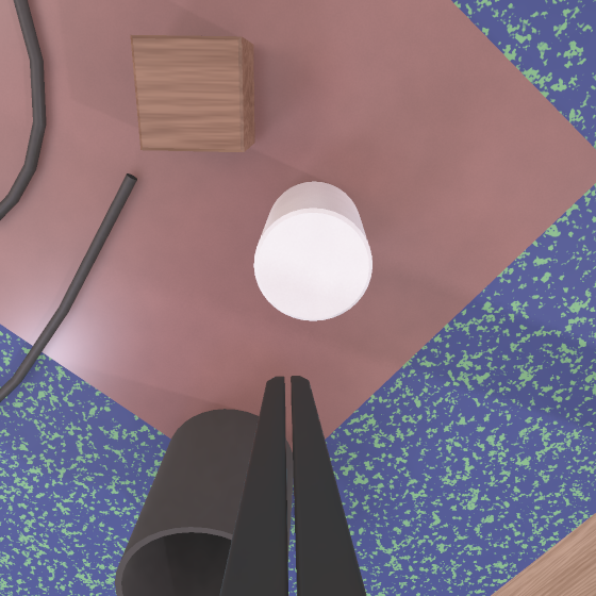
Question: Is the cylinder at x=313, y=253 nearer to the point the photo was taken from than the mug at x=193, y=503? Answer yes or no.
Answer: Yes

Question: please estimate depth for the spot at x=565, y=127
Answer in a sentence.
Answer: The spot at x=565, y=127 appears at a camera distance of 0.249 m.

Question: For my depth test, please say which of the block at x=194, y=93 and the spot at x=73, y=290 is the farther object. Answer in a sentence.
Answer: Depth comparison of the block at x=194, y=93 and the spot at x=73, y=290: the farther is the spot at x=73, y=290.

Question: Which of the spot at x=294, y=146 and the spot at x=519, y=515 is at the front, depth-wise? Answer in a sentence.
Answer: Of the spot at x=294, y=146 and the spot at x=519, y=515, the shallower in depth is the spot at x=294, y=146.

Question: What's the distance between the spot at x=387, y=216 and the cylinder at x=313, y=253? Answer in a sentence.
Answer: Measured point to point, the spot at x=387, y=216 and the cylinder at x=313, y=253 are 0.075 m apart.

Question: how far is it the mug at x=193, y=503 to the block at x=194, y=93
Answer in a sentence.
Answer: The vector from the mug at x=193, y=503 to the block at x=194, y=93 has a length of 0.178 m.

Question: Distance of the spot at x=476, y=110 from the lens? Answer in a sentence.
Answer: The spot at x=476, y=110 is at a depth of 0.248 m.

